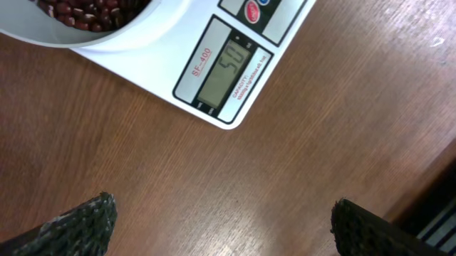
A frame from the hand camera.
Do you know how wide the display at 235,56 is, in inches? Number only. 0.7
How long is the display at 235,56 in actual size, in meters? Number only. 0.052
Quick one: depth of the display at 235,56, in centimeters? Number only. 17.8
